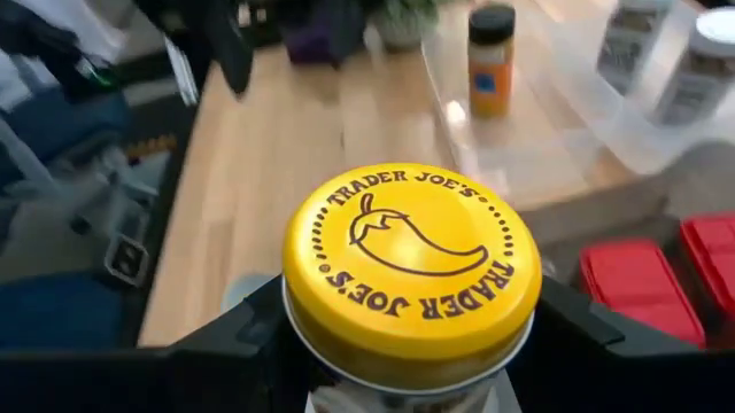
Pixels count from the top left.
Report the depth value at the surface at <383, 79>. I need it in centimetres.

about 55.6 cm

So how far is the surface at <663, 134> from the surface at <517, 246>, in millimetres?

about 367 mm

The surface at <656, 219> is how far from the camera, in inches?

about 12.8 in

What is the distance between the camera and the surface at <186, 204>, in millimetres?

about 498 mm

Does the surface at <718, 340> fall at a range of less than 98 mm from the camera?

no

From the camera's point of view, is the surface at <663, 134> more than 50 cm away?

no

